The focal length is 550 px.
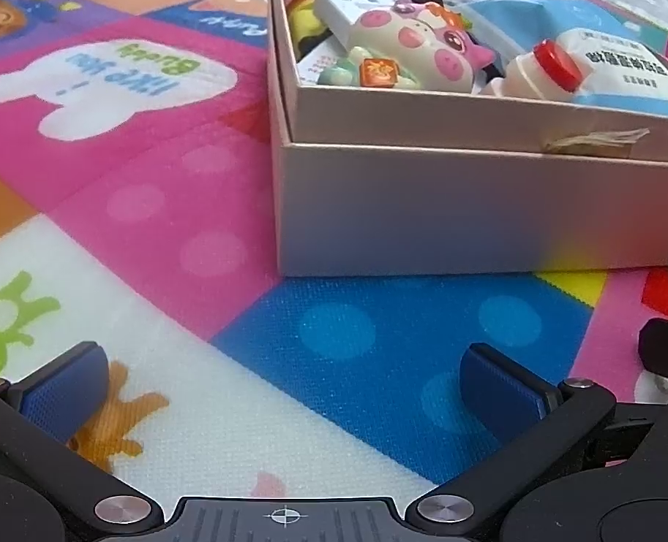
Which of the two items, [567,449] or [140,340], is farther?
[140,340]

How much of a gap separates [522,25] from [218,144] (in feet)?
0.472

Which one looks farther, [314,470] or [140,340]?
[140,340]

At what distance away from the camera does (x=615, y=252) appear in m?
0.191

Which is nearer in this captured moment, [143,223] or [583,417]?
[583,417]

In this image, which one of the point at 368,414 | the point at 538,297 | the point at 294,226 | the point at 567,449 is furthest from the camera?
the point at 538,297

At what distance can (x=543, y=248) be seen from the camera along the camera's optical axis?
185 millimetres

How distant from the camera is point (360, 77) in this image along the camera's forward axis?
0.170 meters

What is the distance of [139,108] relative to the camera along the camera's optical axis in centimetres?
26.1

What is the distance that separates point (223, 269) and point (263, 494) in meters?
0.082

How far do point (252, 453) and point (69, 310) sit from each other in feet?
0.249

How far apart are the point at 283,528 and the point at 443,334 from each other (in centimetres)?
11.3

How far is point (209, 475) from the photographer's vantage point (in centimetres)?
12.2

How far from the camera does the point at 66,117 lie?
0.250m

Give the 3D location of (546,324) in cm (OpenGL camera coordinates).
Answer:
(7.2, -1.9, -17.4)

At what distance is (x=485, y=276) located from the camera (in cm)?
19.0

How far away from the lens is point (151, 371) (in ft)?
0.474

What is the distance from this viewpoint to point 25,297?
0.522 ft

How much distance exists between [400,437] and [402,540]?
0.078 meters

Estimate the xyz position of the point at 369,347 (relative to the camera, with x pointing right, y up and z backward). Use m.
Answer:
(0.011, -0.023, -0.161)

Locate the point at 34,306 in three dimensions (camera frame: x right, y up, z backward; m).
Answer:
(-0.095, -0.013, -0.157)

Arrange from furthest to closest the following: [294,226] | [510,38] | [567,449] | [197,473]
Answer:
1. [510,38]
2. [294,226]
3. [197,473]
4. [567,449]

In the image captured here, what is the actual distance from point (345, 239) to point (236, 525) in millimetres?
117
